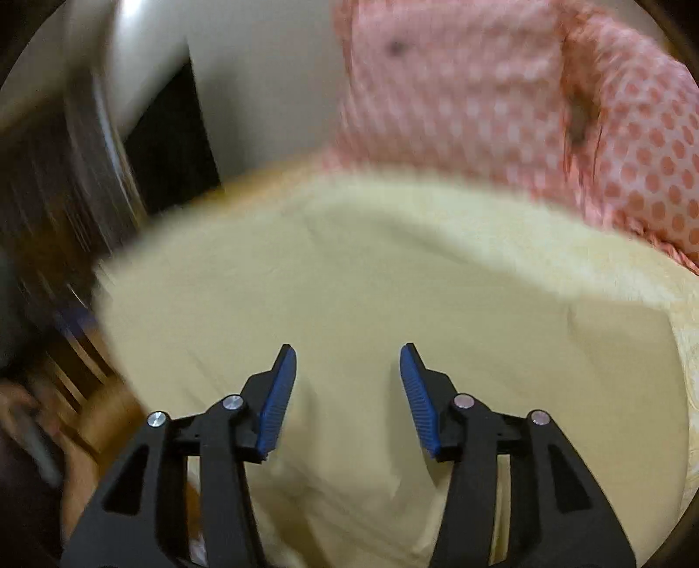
How far is the pants @ column 371, row 284 from where the picture was taken?
a: 1.5 inches
b: 15.9 inches
c: 3.3 inches
d: 7.2 inches
Answer:
d
Depth estimate for the spot at pixel column 338, row 264, please.
a: 8.3 inches
b: 15.9 inches
Answer:
a
which of the spot at pixel column 404, row 452 and the spot at pixel column 551, row 313 does the camera see from farther away
a: the spot at pixel column 404, row 452
b: the spot at pixel column 551, row 313
Answer:
b
Is the spot at pixel column 250, row 331 in excess of 4 inches from the lens?
a: Yes
b: No
Answer:
a
what depth is the spot at pixel column 351, row 96 at
a: 24.1 inches
b: 15.9 inches
Answer:
b
